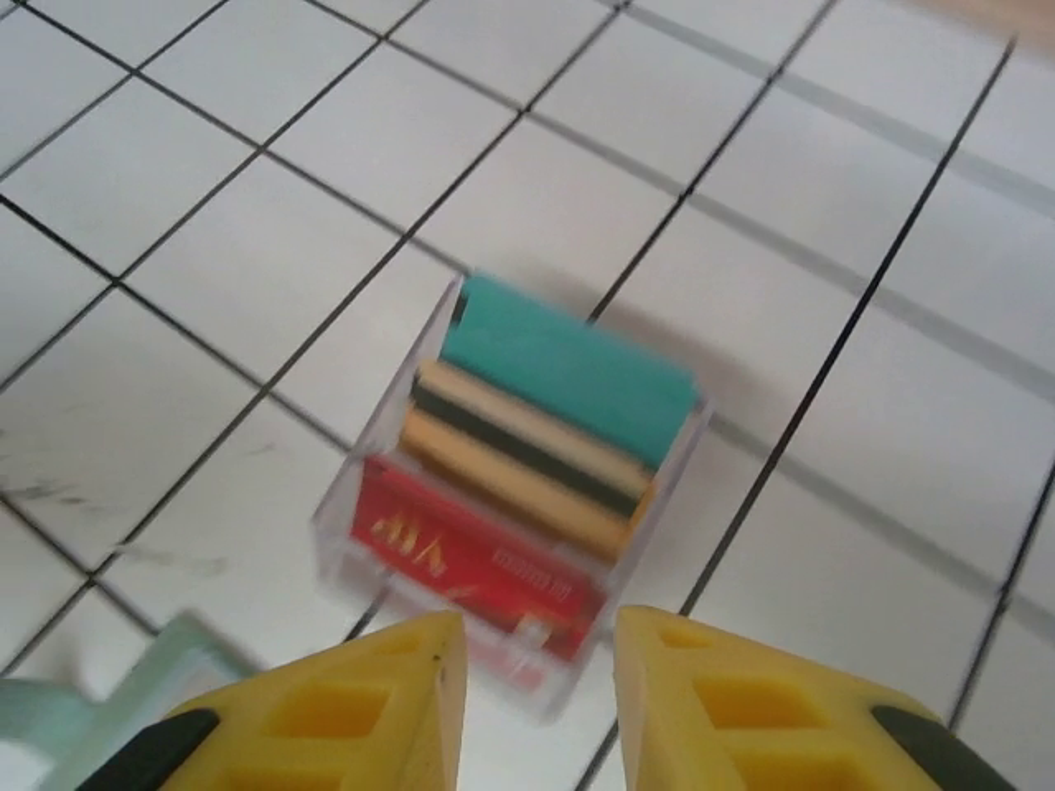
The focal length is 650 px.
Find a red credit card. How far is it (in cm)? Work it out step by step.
Pixel: (416, 526)
Edge pixels: (360, 495), (589, 626)
Size in pixels = sqrt((589 - 360)^2 + (626 - 495)^2) = 264 px
Real size ≈ 8.9 cm
Depth = focal length * real size / size in pixels = 650 * 8.9 / 264 = 21.9 cm
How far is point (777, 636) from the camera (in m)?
0.247
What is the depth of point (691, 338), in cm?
29.6
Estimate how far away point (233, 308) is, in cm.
30.4
